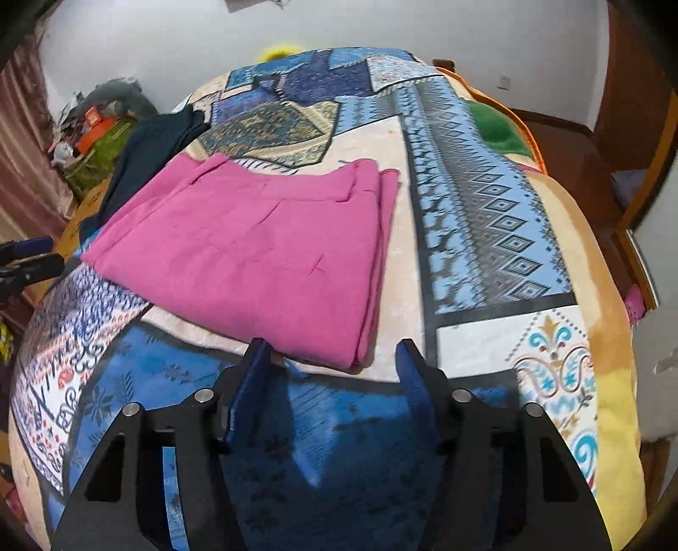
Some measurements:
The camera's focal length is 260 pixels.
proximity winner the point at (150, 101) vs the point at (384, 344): The point at (384, 344).
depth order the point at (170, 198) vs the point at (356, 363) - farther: The point at (170, 198).
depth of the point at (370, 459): 8.9cm.
